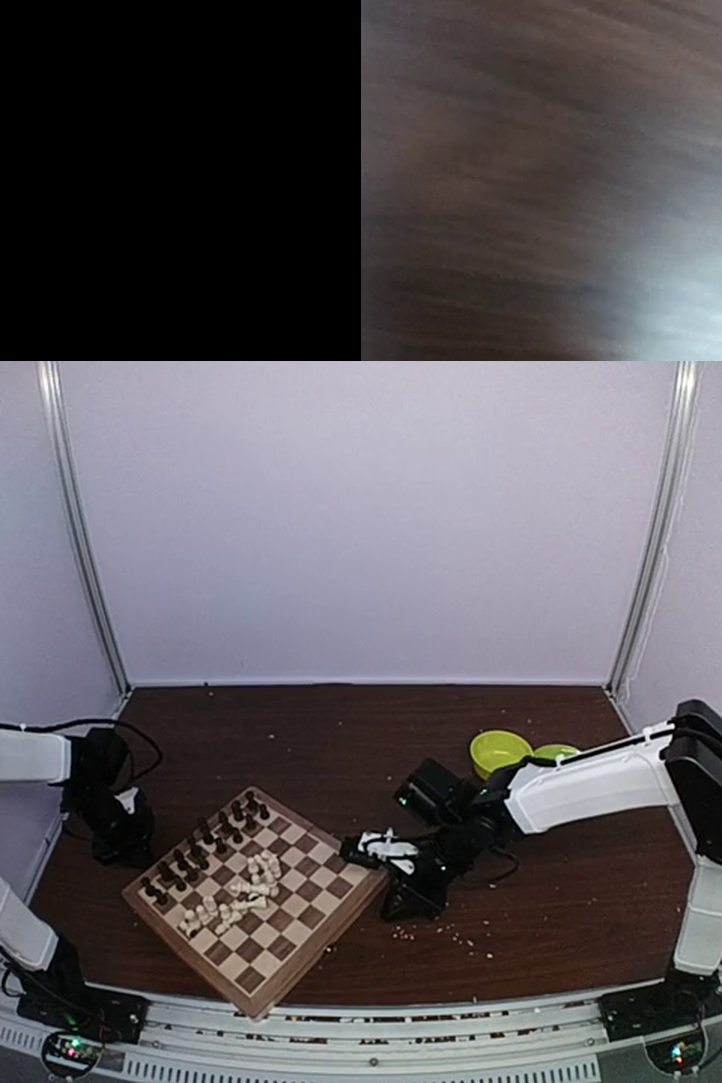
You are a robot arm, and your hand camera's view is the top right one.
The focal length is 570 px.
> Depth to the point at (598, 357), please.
0.072 meters
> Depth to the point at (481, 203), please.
0.064 meters
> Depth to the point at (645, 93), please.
0.061 meters
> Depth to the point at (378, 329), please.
0.069 meters
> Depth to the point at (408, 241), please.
0.065 meters
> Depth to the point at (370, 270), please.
0.066 meters
